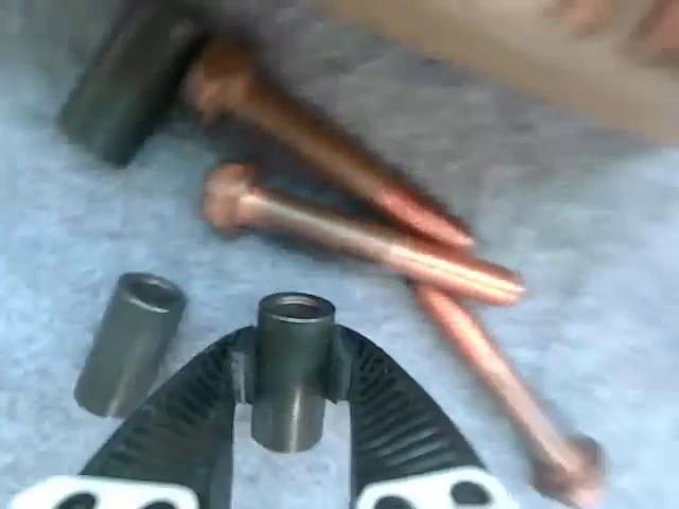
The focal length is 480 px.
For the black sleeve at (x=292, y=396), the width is 2.6 centimetres.
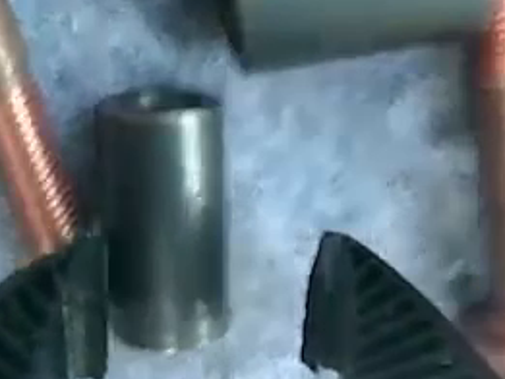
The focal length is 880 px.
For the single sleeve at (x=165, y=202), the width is 2.0 centimetres.
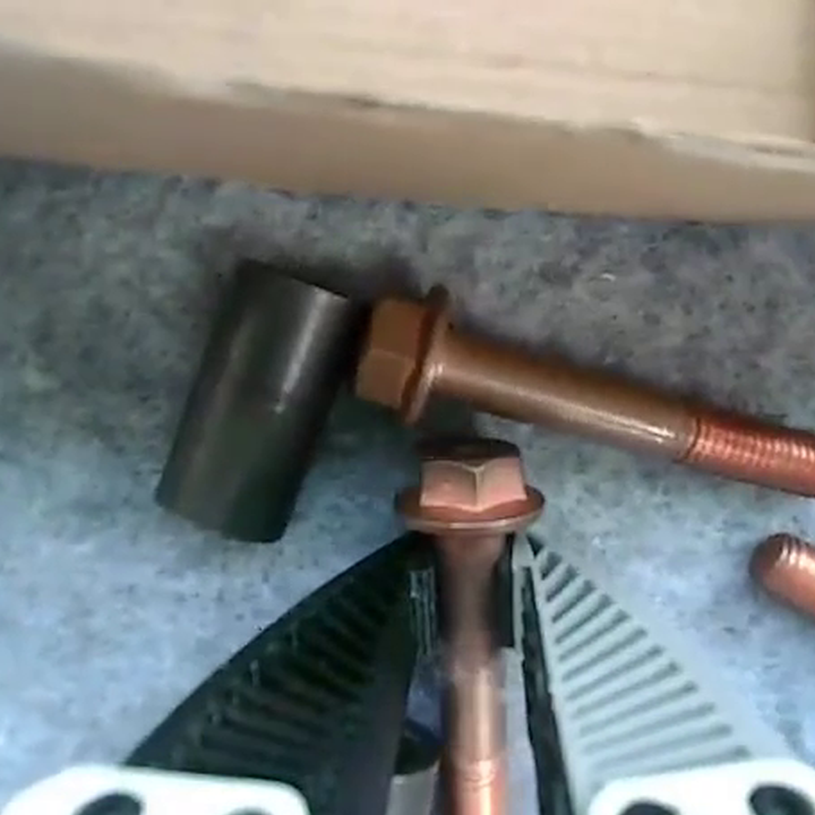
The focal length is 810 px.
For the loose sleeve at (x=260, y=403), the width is 1.6 centimetres.
